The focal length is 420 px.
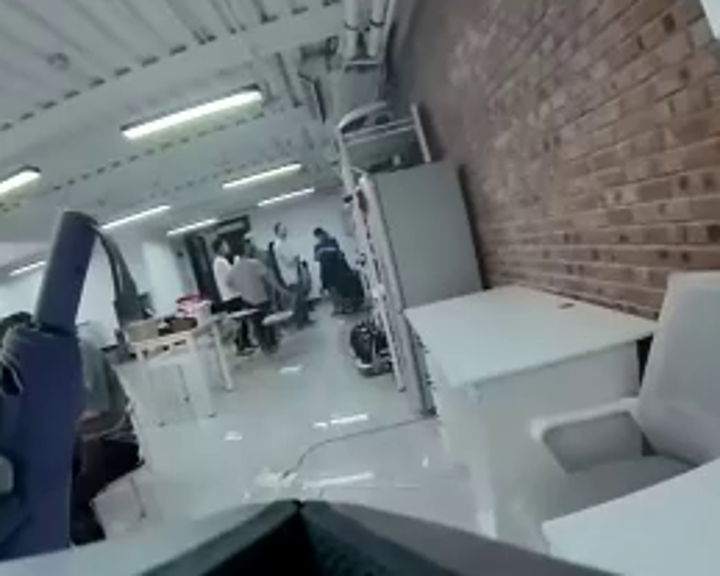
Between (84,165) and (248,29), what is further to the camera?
(84,165)

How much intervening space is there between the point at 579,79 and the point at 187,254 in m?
3.834

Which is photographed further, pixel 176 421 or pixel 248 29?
pixel 176 421

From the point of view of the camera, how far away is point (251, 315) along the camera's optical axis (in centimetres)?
421.7

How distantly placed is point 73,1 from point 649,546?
2.953m

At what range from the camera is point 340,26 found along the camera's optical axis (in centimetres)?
274.2

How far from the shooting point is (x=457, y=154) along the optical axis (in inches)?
96.86

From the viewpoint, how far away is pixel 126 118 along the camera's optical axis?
3018mm

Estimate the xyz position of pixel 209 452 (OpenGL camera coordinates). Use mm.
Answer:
(-974, -1092, -2546)

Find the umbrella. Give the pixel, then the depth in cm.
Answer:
(37, 402), 22.8 cm

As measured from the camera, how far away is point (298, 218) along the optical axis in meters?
4.267

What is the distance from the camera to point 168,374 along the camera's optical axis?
122.48 inches

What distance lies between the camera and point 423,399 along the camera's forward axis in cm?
251.7

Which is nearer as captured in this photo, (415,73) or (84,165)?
(415,73)

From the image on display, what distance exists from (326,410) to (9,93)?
10.782 ft

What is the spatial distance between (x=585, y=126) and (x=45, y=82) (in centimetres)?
327.9

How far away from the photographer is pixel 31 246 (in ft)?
12.595

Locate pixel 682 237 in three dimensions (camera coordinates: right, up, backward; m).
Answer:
(0.783, 0.119, -0.900)
